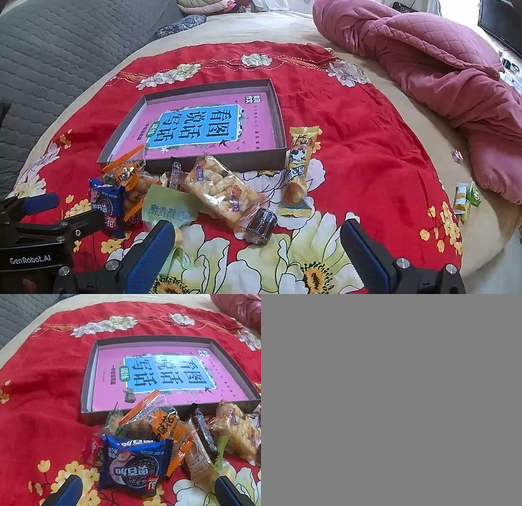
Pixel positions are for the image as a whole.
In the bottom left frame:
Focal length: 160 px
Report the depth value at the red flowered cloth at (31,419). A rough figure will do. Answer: 9 in
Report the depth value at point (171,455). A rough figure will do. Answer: 6 in
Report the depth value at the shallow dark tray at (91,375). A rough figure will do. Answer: 11 in
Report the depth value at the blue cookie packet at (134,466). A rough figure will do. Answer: 6 in
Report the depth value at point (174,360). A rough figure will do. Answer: 13 in
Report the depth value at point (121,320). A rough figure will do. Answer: 19 in
